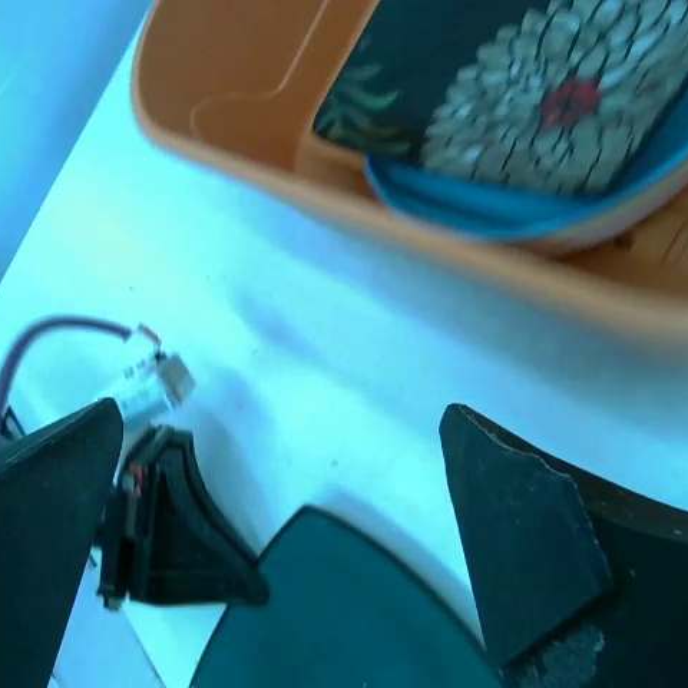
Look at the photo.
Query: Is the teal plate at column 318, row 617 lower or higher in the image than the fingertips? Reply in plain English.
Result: The teal plate at column 318, row 617 is lower in the image.
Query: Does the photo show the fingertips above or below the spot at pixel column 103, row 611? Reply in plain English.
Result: In the photo, the fingertips are above the spot at pixel column 103, row 611.
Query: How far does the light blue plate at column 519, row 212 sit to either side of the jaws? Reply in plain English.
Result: Approximately 0.105 metres right.
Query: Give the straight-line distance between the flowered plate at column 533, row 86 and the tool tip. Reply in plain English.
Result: Looks like 0.219 metres.
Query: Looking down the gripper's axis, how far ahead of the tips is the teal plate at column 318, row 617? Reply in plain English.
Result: Approximately 0.011 metres.
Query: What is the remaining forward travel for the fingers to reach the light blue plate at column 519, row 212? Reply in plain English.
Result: About 0.133 metres along the axis.
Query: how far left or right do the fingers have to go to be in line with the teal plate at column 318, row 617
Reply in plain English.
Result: That's 0.015 metres right.
